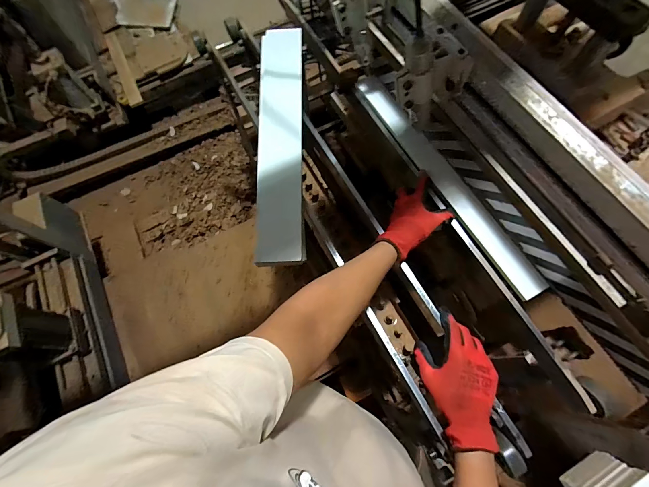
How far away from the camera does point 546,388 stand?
0.924 metres

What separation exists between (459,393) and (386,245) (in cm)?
23.6

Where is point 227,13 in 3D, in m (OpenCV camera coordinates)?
(-0.483, -1.142, 1.567)

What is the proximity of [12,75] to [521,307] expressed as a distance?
1.747m

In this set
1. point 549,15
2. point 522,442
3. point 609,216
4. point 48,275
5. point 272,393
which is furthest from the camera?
point 48,275

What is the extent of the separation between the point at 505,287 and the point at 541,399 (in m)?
0.649

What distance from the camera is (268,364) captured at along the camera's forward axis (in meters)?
0.265

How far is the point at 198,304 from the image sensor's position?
1140mm

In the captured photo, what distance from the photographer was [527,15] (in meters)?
0.611

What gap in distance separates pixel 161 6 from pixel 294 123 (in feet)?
5.060

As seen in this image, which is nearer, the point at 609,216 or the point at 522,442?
the point at 609,216

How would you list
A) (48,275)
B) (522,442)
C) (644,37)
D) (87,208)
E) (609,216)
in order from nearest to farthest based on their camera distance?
(609,216) → (522,442) → (48,275) → (644,37) → (87,208)

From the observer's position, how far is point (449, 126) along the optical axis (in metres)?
0.589

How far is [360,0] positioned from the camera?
0.529 meters

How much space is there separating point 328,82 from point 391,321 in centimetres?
83.3

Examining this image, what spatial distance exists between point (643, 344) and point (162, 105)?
6.241ft

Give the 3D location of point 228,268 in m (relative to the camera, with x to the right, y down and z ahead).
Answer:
(-0.361, 0.093, 1.187)

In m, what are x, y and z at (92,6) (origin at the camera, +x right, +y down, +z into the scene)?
(-1.152, -1.176, 1.564)

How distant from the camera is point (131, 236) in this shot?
1422 millimetres

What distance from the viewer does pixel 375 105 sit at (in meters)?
0.671

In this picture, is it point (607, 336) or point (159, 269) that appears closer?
point (607, 336)

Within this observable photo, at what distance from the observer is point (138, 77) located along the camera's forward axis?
1418mm

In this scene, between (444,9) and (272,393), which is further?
(444,9)
